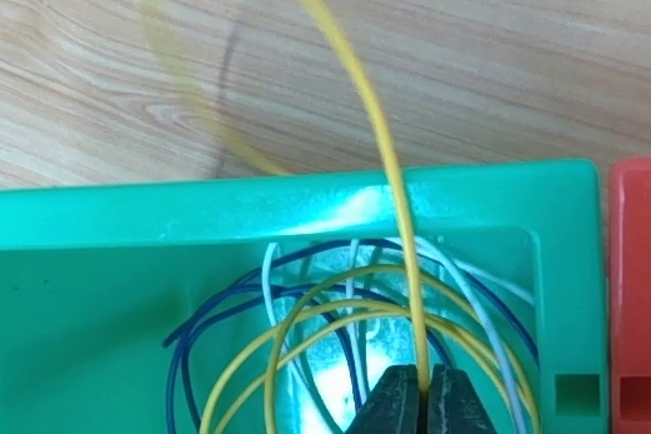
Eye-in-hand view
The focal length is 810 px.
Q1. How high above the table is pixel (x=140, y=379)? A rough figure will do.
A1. 30 millimeters

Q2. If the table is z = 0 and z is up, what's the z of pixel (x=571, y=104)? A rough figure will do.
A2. 0 millimeters

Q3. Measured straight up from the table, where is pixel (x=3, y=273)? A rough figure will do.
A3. 70 millimeters

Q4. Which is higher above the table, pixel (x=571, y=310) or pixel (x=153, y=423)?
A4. pixel (x=571, y=310)

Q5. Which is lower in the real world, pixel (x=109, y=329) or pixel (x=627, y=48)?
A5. pixel (x=627, y=48)

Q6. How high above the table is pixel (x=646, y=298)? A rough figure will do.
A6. 79 millimeters

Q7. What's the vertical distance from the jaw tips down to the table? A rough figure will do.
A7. 57 millimeters

